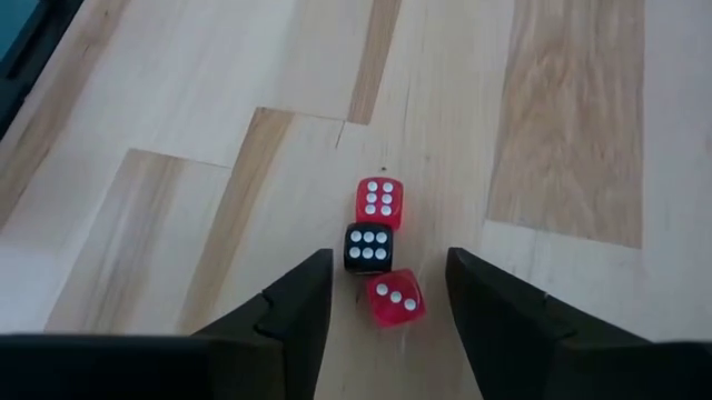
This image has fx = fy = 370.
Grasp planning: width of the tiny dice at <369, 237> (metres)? 0.014 metres, roughly.
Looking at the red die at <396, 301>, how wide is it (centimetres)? Looks like 1.4 centimetres.
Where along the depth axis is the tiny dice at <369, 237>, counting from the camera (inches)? That's 4.1 inches.
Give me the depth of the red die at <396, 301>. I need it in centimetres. That's 10.0 centimetres.
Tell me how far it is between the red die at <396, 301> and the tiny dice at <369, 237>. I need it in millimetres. Around 19 millimetres.
